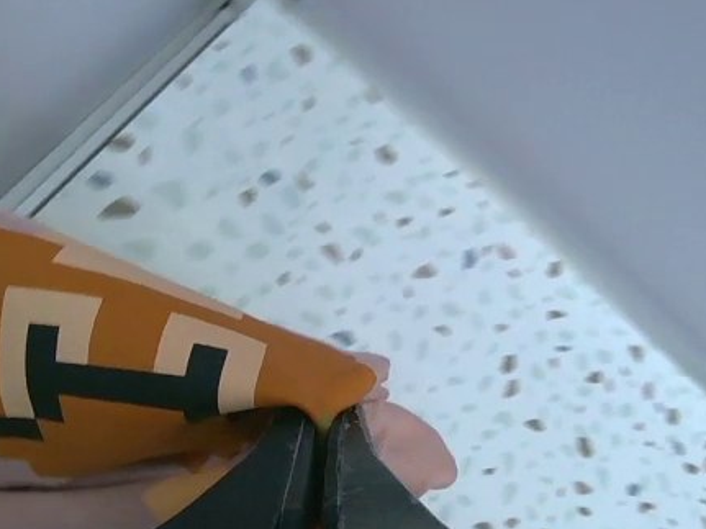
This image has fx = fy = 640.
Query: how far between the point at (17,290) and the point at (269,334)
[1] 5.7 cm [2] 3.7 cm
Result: 1
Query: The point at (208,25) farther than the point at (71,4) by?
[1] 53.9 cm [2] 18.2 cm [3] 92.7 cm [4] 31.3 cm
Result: 2
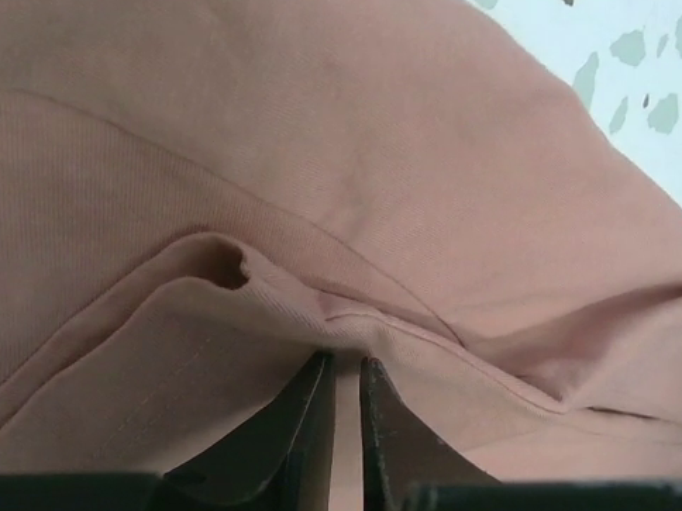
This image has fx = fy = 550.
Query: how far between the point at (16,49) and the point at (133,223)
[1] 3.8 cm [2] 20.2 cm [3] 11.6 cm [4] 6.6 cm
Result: 1
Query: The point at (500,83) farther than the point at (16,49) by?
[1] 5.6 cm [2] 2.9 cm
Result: 1
